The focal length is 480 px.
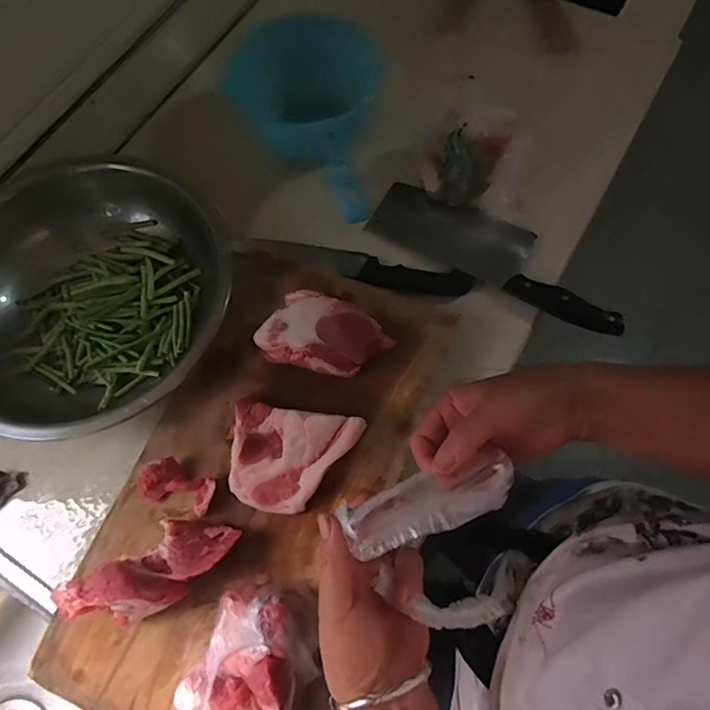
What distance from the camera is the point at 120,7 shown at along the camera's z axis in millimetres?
606

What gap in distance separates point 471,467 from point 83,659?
0.368m

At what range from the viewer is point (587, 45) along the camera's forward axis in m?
0.644

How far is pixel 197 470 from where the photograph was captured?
0.448 m

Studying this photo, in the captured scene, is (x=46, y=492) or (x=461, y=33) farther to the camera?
(x=461, y=33)

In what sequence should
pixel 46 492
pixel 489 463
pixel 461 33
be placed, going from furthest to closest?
pixel 461 33 → pixel 46 492 → pixel 489 463

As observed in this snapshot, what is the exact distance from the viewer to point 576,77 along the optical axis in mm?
636

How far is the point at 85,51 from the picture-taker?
605mm

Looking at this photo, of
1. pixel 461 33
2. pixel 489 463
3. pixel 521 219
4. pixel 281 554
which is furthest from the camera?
pixel 461 33

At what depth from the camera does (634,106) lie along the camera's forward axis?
61.8cm

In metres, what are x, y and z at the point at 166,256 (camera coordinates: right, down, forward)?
(-0.216, -0.113, 0.546)

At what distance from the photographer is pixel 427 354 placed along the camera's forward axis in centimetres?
49.0

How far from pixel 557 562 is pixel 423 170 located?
44.6cm

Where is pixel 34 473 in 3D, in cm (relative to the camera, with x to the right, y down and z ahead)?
(-33.6, 12.4, 49.9)

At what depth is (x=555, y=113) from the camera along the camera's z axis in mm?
643

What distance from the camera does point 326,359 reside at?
449 millimetres

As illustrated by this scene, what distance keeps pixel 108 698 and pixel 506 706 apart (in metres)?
0.321

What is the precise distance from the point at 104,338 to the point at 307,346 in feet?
0.776

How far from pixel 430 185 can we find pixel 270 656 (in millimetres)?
508

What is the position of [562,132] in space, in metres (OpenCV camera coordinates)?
(0.280, -0.300, 0.643)

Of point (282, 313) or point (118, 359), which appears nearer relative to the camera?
point (282, 313)

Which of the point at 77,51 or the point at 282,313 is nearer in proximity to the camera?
the point at 282,313

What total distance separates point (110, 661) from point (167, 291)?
0.356m
